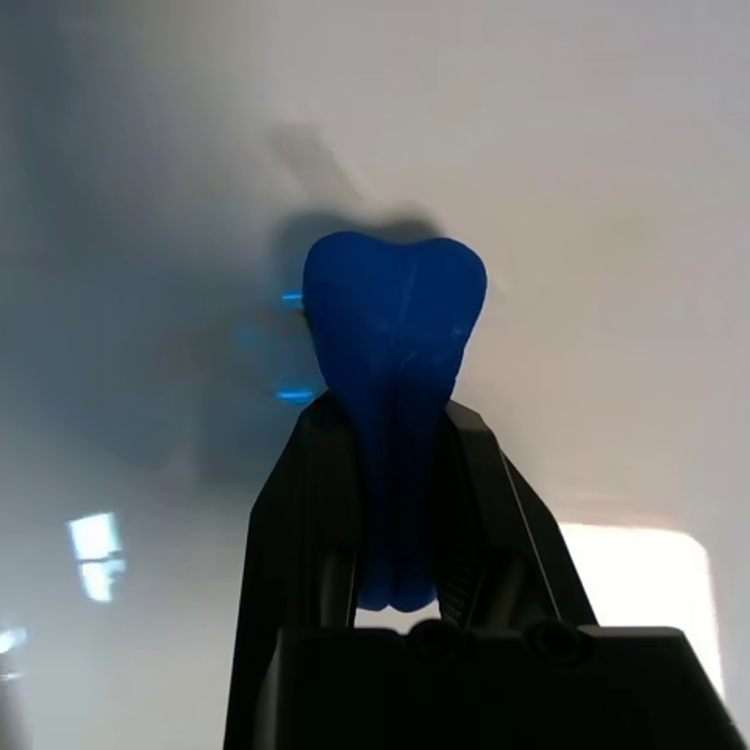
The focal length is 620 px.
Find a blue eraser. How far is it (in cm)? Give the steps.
Location: (391, 308)
Edge pixels: (371, 608), (397, 245)
Size in the image = sqrt((397 - 371)^2 + (608 - 245)^2) = 364 px
True size: about 7.2 cm
Depth = focal length * true size / size in the image = 620 * 7.2 / 364 = 12.3 cm
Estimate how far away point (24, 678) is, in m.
0.16
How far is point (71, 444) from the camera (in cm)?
14.5
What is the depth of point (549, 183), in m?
0.14
